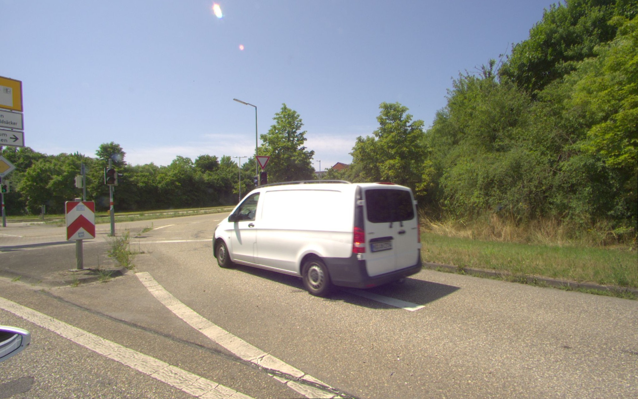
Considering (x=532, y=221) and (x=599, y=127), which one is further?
(x=532, y=221)

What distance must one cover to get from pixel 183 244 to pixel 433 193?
12039mm

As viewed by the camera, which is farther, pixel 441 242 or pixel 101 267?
pixel 441 242

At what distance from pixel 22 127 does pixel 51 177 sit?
40.9 metres

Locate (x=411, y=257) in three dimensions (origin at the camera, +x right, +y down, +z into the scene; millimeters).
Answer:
(1461, 790, 5190)

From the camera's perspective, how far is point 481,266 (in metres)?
6.99

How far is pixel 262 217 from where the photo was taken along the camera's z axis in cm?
638

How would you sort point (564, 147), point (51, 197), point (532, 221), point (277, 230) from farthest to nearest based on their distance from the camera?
point (51, 197)
point (564, 147)
point (532, 221)
point (277, 230)

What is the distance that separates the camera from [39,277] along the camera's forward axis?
6.27 meters

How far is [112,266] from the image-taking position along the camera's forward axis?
7.24m

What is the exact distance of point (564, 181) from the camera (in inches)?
552

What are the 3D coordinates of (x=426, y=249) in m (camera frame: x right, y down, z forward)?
(1.84, 0.73, 5.61)

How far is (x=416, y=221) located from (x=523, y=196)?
366 inches

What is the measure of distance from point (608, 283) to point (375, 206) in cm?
439

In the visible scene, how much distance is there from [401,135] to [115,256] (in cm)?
1307

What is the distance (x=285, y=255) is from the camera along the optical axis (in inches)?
232

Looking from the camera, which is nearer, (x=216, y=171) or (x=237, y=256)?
(x=237, y=256)

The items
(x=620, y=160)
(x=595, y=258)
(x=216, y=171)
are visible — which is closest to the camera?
(x=595, y=258)

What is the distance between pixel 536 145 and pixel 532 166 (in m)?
1.28

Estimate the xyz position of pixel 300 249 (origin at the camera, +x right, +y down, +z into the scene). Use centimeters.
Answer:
(-32, 72, 555)

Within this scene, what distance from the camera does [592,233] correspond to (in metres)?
10.7

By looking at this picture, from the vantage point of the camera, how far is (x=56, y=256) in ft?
28.6

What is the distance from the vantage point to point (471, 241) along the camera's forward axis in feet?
39.2
